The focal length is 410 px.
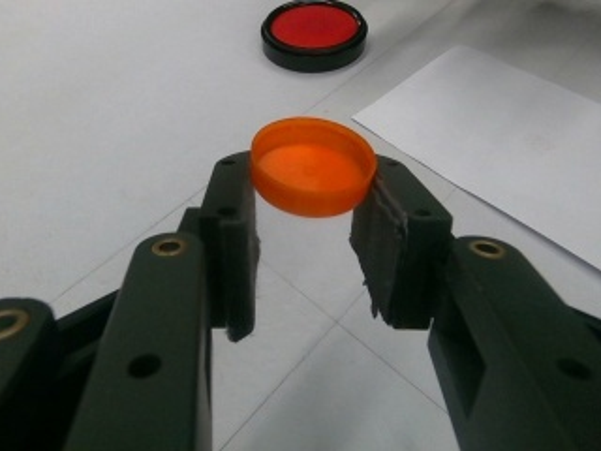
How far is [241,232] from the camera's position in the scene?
0.081 metres

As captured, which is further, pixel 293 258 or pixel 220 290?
pixel 293 258

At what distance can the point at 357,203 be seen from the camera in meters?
0.105

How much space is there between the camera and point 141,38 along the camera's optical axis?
27.6 cm

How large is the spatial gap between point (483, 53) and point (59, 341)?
0.281m

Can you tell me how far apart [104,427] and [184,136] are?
7.53 inches

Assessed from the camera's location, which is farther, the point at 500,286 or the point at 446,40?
the point at 446,40

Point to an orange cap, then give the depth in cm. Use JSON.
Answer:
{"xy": [312, 168], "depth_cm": 11.3}

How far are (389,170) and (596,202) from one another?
137 millimetres

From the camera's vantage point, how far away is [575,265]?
17.1cm

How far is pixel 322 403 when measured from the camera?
0.453 ft

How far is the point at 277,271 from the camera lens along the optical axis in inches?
6.63

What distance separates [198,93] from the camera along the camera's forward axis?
23.9cm

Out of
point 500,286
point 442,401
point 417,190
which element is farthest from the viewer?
point 442,401

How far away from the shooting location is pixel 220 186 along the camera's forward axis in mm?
94

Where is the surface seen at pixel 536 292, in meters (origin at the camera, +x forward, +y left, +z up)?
(0.070, -0.039, -0.011)

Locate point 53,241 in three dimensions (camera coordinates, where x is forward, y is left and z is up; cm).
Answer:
(17.6, 11.1, -0.7)

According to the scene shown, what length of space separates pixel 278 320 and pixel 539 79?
8.31 inches
